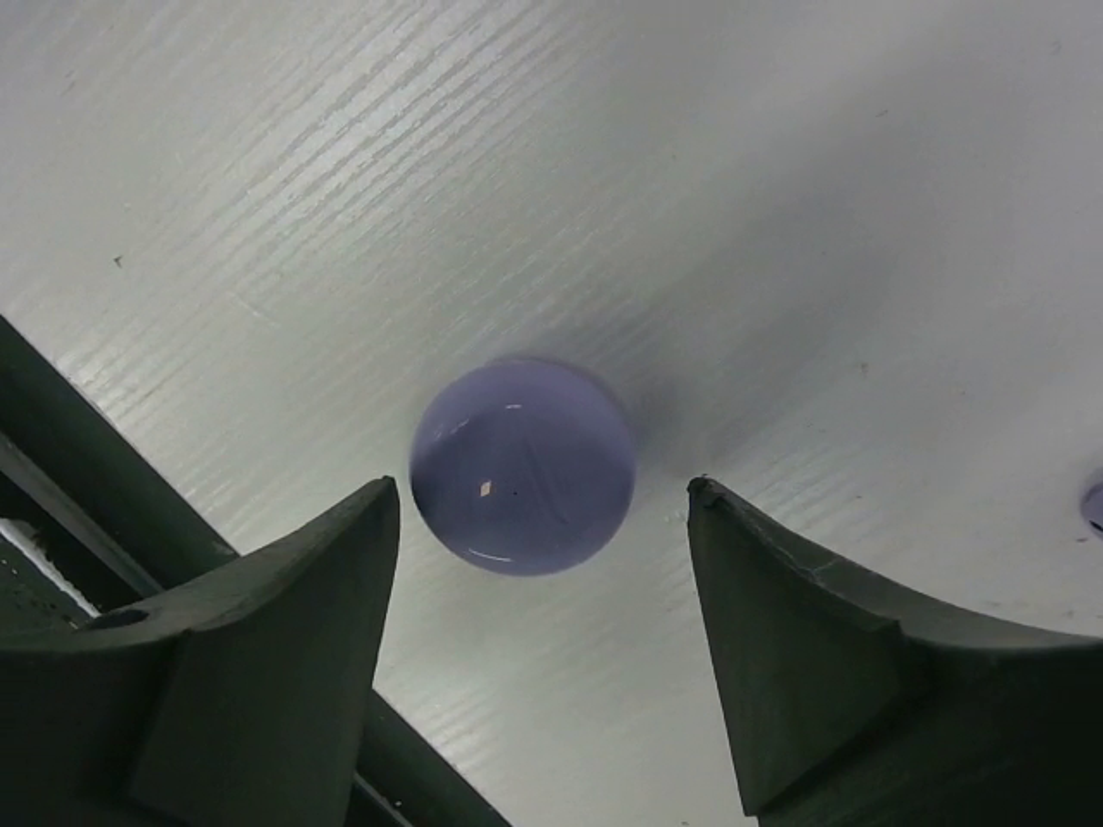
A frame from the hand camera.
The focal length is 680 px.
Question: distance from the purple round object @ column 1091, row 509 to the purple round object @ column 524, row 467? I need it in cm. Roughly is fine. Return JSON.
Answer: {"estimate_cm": 13}

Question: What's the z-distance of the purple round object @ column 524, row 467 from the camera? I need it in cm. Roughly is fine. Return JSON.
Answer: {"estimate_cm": 13}

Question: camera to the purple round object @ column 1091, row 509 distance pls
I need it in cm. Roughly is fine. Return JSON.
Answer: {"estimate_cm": 15}

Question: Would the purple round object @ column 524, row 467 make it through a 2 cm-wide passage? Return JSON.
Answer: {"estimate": false}

